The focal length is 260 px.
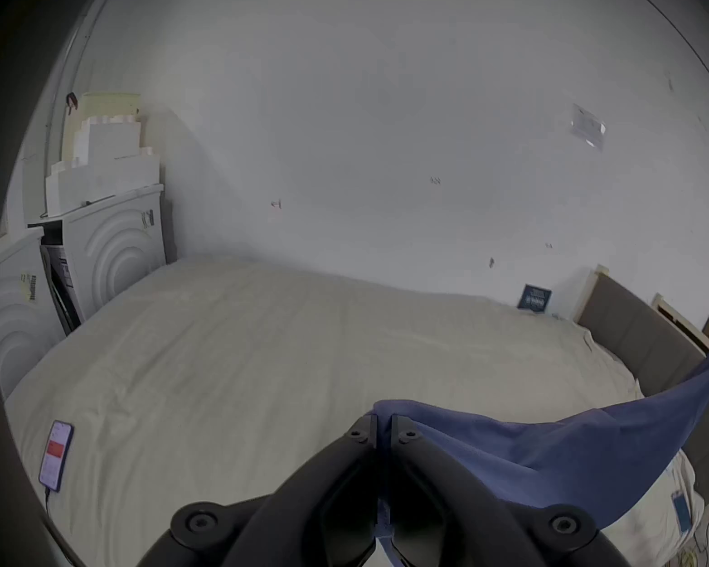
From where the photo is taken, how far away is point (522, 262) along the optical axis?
3.318ft

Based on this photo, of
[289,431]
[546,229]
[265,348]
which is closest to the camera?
[289,431]

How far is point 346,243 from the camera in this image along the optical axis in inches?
42.88

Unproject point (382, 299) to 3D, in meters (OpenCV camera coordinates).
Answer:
(0.104, 0.060, 0.946)

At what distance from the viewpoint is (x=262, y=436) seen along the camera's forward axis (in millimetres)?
393

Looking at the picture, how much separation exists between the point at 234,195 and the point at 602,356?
173.2 cm

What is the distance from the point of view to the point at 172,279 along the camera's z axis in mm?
849

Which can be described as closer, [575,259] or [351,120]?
[351,120]

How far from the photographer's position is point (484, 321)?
2.903 feet

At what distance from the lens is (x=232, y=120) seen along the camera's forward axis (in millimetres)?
928

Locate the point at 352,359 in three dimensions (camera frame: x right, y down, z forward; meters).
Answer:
(-0.007, 0.186, 0.616)

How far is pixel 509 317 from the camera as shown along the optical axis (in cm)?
93.7

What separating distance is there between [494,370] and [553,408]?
205 millimetres

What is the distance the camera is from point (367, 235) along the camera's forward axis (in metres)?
1.064

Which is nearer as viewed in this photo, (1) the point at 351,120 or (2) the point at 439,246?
(1) the point at 351,120

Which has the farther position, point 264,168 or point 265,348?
point 264,168

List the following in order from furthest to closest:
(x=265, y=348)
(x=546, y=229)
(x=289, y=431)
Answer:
(x=546, y=229) → (x=265, y=348) → (x=289, y=431)

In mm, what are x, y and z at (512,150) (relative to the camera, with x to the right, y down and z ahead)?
(626, -570, 837)

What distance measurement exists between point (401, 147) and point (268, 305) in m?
0.757

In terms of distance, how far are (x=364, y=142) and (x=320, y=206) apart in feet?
1.038

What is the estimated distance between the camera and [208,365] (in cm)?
52.1

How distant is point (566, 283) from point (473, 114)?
936 mm

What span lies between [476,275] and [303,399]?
917 millimetres
